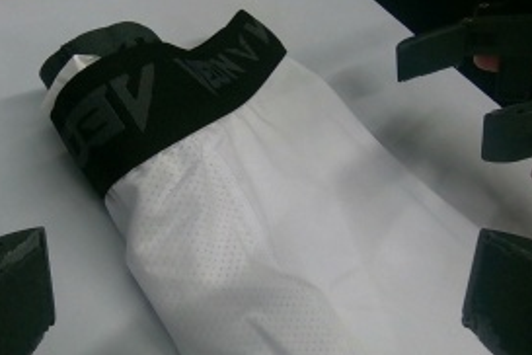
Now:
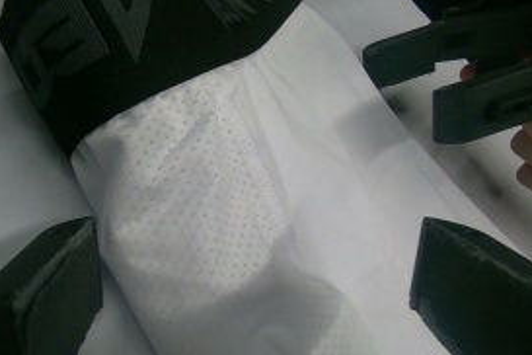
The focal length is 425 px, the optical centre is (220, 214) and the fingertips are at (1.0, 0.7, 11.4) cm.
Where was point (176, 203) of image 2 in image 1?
[176, 227]
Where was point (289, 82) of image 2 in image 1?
[275, 124]
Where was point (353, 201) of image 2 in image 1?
[330, 217]
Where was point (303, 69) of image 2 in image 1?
[288, 111]
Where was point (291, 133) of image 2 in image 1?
[273, 167]
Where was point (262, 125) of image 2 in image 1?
[245, 164]
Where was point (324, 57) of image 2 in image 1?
[307, 98]
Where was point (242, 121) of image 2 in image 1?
[225, 164]
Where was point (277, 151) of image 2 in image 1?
[259, 182]
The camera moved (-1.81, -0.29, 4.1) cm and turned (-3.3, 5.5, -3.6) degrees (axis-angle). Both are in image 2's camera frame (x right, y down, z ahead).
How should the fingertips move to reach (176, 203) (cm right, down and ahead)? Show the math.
In image 1: (176, 227)
Lens distortion: small
With the camera's turn undone = (176, 227) rotated by (3.3, -5.5, 3.6) degrees = (134, 198)
Shift in x = 134 - 176 = -42 px
Pixels from centre = 134 - 220 = -86 px
Depth = (focal length * move right - pixels from centre * move ahead) / shift = (425 * (-1.81) - (-86) * 4.1) / (-42) = (-769.25 - (-352.6)) / (-42) = -416.65 / (-42) = 9.9 cm
Right of the camera = (x - centre x) * depth / focal length = (176 - 220) * 9.9 / 425 = -1.0 cm
Down from the camera = (y - centre y) * depth / focal length = (203 - 214) * 9.9 / 425 = -0.3 cm
From the fingertips = (right, down, depth) - fingertips = (-1.0, -0.3, 9.9) - (1.0, 0.7, 11.4) = (-2.0, -1.0, -1.5) cm
Would closing now pinch that exact spot? maybe
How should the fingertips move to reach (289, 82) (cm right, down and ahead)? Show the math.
In image 1: (275, 124)
Lens distortion: small
With the camera's turn undone = (275, 124) rotated by (3.3, -5.5, 3.6) degrees = (241, 101)
Shift in x = 241 - 289 = -48 px
Pixels from centre = 241 - 220 = 21 px
Depth = (focal length * move right - pixels from centre * move ahead) / shift = (425 * (-1.81) - 21 * 4.1) / (-48) = (-769.25 - 86.1) / (-48) = -855.35 / (-48) = 17.8 cm
Right of the camera = (x - centre x) * depth / focal length = (289 - 220) * 17.8 / 425 = 2.9 cm
Down from the camera = (y - centre y) * depth / focal length = (82 - 214) * 17.8 / 425 = -5.5 cm
From the fingertips = (right, down, depth) - fingertips = (2.9, -5.5, 17.8) - (1.0, 0.7, 11.4) = (1.9, -6.2, 6.4) cm
Would closing now pinch that exact spot? no
